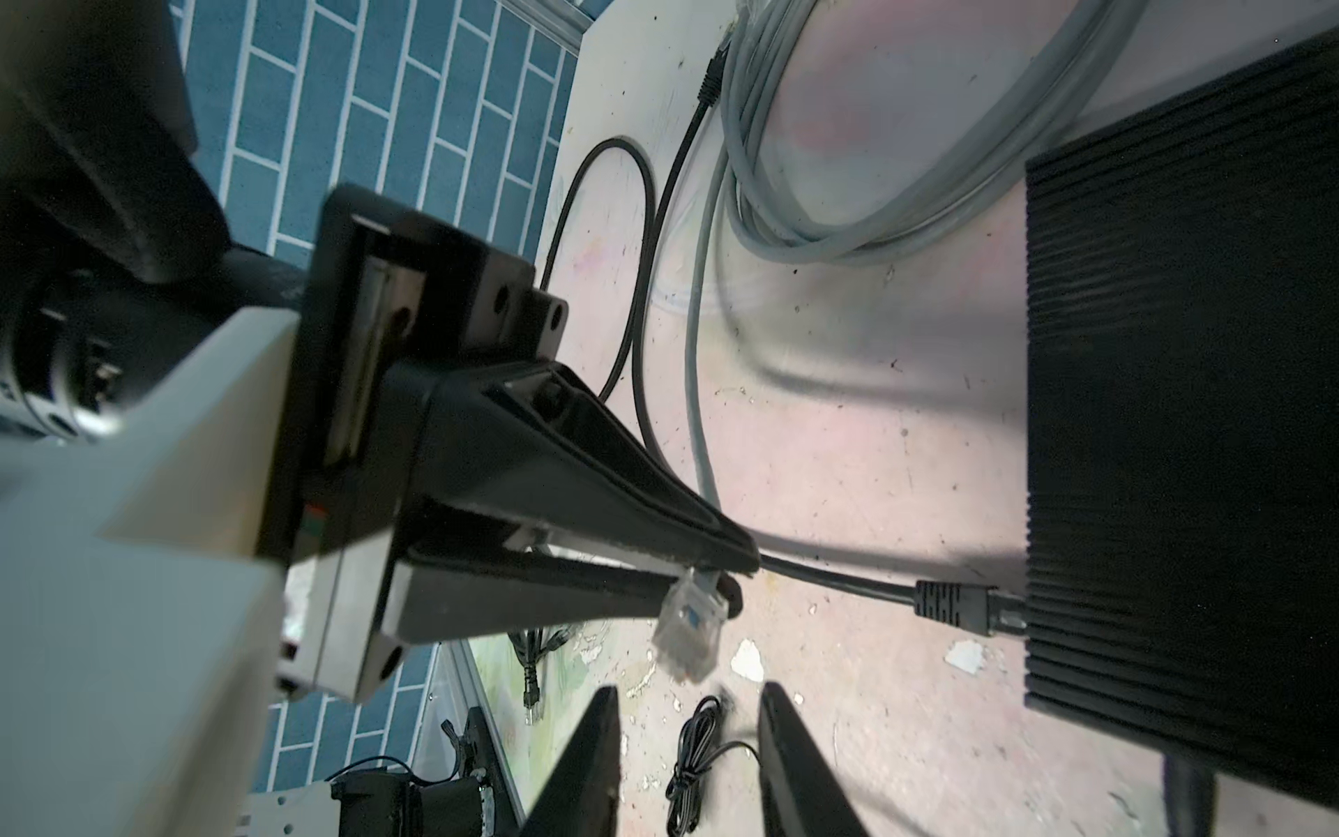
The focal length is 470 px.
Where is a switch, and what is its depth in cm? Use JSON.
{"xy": [1188, 434], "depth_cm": 10.2}
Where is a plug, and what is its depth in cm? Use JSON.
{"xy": [689, 626], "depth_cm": 9.2}
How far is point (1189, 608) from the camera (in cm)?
9.8
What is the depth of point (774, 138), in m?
0.263
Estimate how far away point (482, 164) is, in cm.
58.7
